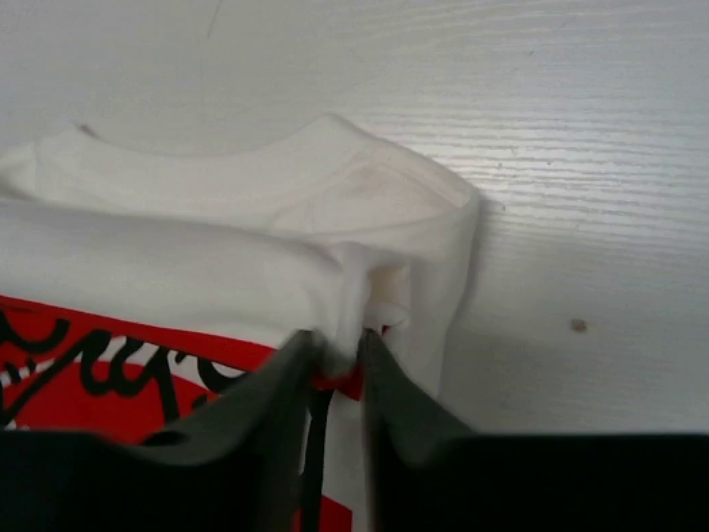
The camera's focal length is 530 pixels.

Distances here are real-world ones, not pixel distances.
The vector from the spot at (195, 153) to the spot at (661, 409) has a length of 0.232m.
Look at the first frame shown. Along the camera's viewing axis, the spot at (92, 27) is 0.277m out.
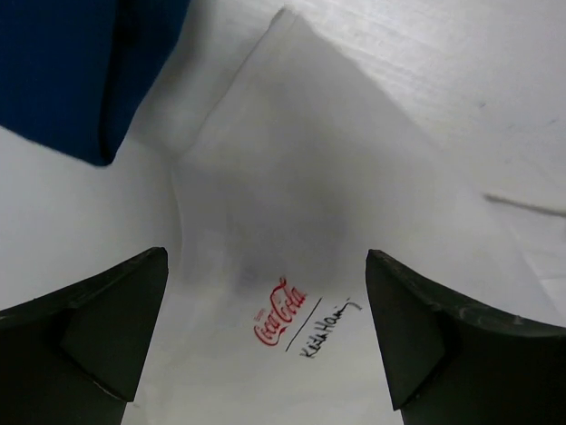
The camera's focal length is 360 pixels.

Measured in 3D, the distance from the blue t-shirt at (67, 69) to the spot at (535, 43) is 0.191m.
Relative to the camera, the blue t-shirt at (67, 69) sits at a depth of 0.107m.
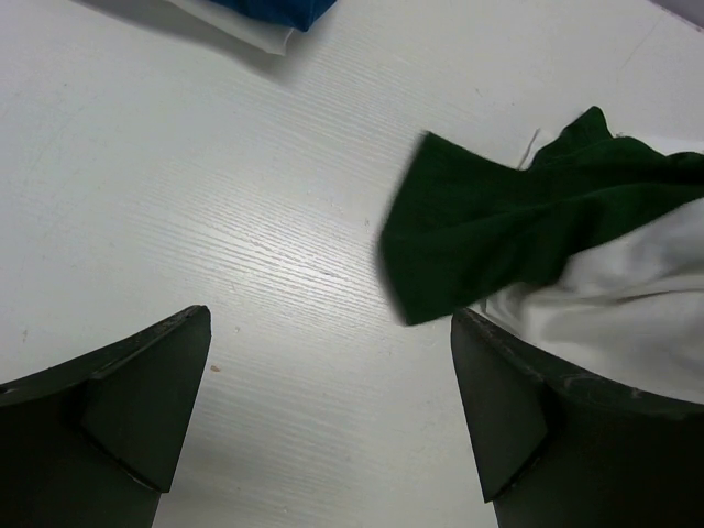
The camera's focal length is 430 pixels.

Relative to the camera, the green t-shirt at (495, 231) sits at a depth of 0.327m.
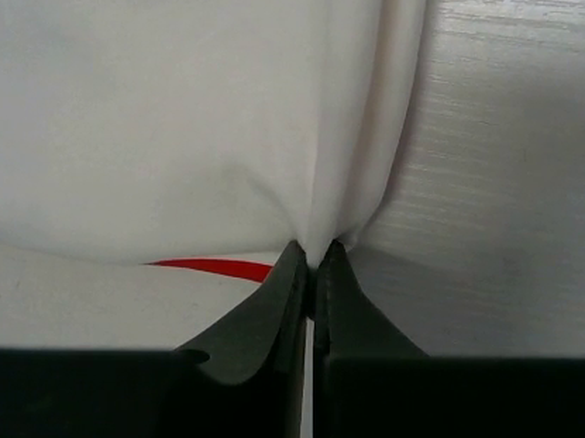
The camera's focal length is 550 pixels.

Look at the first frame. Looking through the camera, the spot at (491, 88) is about 0.212m away.
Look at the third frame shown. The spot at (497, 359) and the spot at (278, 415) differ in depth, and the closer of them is the spot at (497, 359).
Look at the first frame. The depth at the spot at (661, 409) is 0.198m.
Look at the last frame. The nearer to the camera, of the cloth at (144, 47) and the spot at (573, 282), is the spot at (573, 282).
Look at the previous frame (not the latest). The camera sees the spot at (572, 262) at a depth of 0.319m.
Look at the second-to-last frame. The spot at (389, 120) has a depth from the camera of 0.348m.
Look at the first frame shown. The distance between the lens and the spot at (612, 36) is 0.197m.
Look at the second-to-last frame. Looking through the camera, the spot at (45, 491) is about 0.071m away.
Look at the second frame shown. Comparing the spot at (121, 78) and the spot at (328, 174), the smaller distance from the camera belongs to the spot at (121, 78).
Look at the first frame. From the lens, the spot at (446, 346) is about 0.225m away.
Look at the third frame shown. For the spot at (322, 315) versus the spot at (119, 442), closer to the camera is the spot at (119, 442).
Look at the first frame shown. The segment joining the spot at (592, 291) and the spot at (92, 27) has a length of 0.274m.
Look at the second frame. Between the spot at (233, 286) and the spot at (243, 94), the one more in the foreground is the spot at (243, 94).
